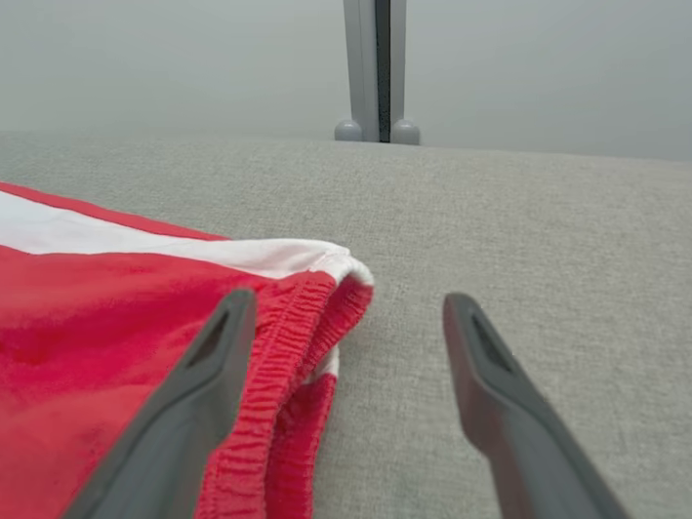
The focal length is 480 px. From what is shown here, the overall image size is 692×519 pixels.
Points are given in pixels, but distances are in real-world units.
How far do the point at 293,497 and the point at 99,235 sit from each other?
171 mm

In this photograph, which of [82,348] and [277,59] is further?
[277,59]

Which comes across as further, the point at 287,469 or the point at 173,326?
the point at 173,326

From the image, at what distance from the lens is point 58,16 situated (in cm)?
63.3

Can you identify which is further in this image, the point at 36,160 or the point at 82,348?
the point at 36,160

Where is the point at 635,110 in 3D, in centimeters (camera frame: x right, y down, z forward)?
(34.1, -17.6, 55.8)

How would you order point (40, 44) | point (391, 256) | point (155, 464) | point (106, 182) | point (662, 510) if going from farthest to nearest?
point (40, 44), point (106, 182), point (391, 256), point (662, 510), point (155, 464)

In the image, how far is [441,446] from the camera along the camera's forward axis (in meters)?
0.17

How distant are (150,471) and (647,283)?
0.23 metres

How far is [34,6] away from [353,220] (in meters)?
0.63

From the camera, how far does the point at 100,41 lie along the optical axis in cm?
64.5

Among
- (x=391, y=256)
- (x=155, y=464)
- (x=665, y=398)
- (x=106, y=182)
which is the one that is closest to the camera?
(x=155, y=464)

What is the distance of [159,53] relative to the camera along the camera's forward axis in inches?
25.08

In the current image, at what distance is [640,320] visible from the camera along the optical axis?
0.20 meters

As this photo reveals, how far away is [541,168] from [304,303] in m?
0.23

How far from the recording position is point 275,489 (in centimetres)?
14.8

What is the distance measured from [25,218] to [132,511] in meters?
0.27

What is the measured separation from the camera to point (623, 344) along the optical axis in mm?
192

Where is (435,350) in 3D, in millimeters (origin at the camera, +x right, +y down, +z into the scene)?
(37, 37, 196)

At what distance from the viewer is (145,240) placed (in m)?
0.23

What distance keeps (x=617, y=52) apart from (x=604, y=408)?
1.630 feet

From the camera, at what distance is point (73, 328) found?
19.9 cm

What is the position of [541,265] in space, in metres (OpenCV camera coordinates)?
(0.096, 0.003, 0.233)
